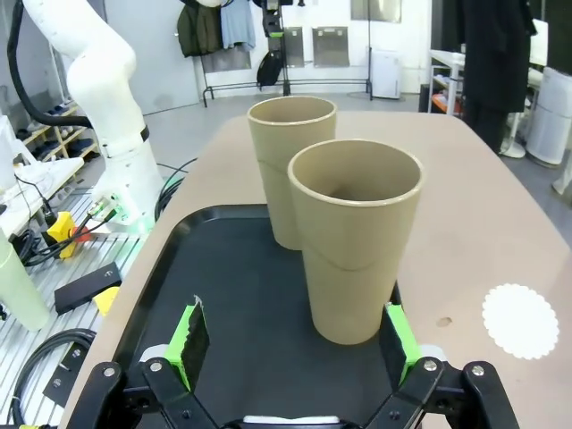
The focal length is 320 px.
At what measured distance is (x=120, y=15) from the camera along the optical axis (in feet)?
9.896

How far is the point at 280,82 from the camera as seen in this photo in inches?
147.61

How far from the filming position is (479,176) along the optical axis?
1.569ft

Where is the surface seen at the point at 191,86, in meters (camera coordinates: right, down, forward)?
(-1.197, -1.746, 3.684)

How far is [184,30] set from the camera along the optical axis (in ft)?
10.005

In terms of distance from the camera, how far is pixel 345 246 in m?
0.185

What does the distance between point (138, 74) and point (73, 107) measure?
1.233 metres

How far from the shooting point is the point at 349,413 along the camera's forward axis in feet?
0.716

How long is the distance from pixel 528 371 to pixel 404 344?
231 mm

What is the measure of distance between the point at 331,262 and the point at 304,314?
115 millimetres

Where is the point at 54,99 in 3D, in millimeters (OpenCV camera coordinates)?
(-2506, -1358, 2656)

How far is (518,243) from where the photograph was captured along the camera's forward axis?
347 millimetres

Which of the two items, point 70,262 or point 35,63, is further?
point 35,63

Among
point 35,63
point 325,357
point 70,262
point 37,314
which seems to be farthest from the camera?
point 35,63

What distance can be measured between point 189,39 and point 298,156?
3723 mm

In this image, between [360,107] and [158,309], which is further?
[360,107]

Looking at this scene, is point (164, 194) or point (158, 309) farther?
point (164, 194)

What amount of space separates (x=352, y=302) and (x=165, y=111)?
4289 mm

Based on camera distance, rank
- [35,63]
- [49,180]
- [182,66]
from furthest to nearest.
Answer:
[182,66] → [35,63] → [49,180]

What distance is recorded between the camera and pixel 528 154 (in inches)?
92.39

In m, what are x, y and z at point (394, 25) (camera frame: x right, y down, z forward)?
(1.268, -2.380, 3.197)

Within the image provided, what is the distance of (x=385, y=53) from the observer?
3.242m

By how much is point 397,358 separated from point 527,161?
3070 millimetres
